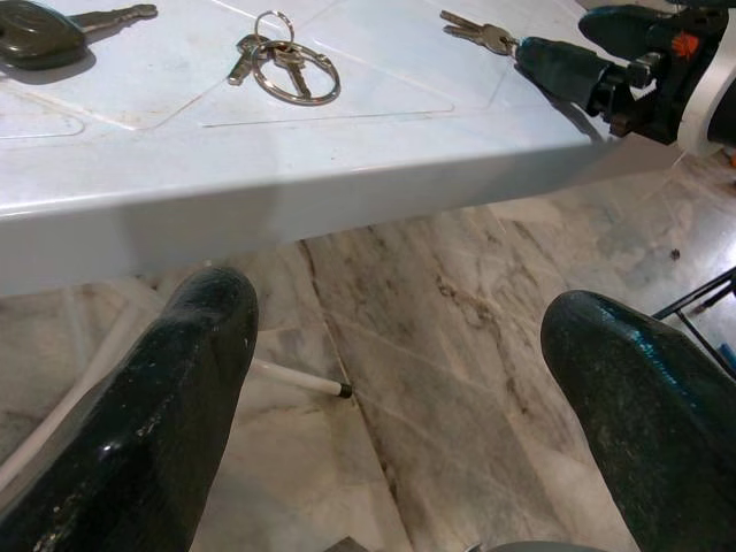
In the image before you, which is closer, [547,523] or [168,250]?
[168,250]

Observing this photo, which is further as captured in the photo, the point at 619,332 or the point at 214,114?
the point at 214,114

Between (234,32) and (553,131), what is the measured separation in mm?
174

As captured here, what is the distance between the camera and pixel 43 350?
0.829 meters

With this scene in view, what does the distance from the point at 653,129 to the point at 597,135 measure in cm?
2.8

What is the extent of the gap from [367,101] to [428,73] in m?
0.058

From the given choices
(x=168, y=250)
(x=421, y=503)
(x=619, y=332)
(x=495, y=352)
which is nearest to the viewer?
(x=619, y=332)

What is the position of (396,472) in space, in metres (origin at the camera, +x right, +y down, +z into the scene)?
(0.043, 0.355, 0.851)

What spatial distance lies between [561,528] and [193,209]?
0.971 m

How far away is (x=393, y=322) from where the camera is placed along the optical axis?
1010mm

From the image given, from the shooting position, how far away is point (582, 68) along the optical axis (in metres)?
0.251

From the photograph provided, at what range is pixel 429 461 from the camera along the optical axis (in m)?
0.876

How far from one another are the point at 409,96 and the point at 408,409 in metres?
0.764

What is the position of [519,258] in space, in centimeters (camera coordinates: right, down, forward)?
(39.2, -5.2, 124.7)

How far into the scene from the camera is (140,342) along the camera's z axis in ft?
0.225

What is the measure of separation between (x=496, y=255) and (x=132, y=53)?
111.3cm

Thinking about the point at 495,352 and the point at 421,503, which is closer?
the point at 421,503

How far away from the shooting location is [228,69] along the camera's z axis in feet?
0.690

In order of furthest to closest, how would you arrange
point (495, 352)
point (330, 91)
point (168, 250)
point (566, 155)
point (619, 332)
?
point (495, 352)
point (566, 155)
point (330, 91)
point (168, 250)
point (619, 332)

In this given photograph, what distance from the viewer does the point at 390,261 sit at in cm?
110.2

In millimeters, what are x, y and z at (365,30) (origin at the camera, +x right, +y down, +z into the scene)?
(-5, -145, 272)

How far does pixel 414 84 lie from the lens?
0.816ft

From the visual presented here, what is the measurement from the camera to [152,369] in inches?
2.46
